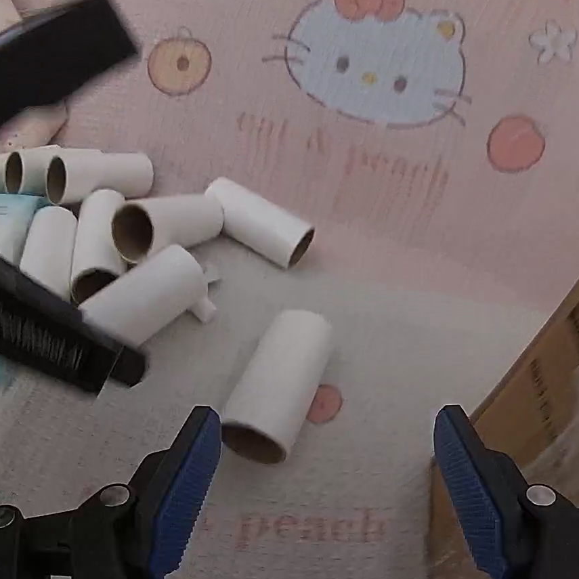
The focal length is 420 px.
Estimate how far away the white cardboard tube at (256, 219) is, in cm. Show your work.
True size ≈ 4.5 cm
Edge pixels: (243, 243), (267, 200)
Size in the image = √((267 - 243)² + (243 - 200)²) = 49 px
Depth = focal length × true size / size in the image = 420 × 4.5 / 49 = 38.6 cm
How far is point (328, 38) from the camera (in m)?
0.370
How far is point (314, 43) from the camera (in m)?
0.370
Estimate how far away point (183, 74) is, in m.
0.377
